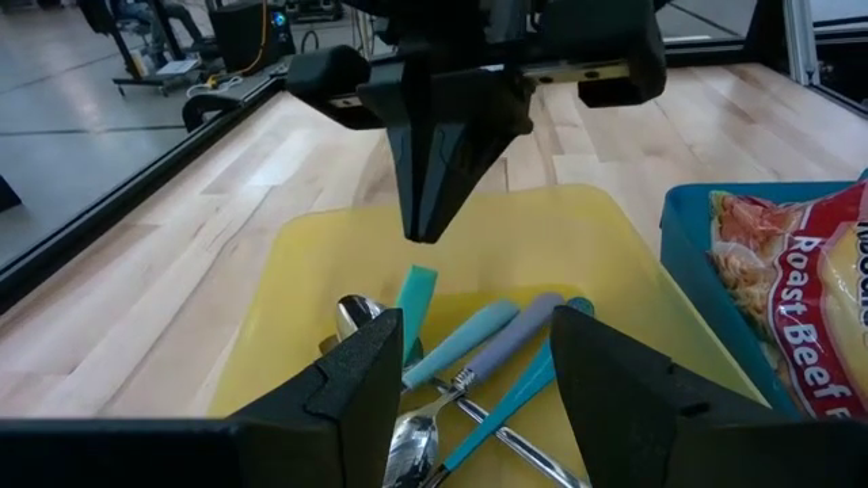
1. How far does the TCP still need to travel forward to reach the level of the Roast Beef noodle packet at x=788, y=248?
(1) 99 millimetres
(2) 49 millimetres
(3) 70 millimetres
(3)
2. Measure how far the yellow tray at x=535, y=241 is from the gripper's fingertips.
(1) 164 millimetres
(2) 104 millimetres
(1)
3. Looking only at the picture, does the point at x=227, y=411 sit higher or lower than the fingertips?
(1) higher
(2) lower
(2)
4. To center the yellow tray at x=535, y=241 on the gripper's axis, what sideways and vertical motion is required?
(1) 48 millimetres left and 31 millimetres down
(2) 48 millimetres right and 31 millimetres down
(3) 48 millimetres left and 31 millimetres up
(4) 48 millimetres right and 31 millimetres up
(2)
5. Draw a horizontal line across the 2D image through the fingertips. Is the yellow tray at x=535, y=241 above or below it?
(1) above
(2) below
(1)
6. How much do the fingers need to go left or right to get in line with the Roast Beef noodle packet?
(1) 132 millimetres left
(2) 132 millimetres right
(2)
